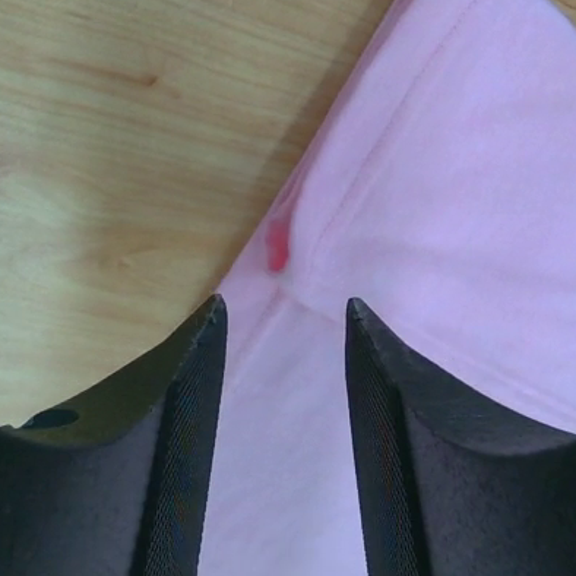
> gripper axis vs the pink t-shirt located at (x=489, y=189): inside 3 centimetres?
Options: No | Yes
No
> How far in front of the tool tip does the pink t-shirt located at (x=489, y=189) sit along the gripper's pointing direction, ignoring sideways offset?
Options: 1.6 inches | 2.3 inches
2.3 inches
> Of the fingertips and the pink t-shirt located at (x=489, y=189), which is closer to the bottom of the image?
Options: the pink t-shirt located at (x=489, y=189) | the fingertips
the fingertips
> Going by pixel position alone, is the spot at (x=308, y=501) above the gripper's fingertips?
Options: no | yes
no
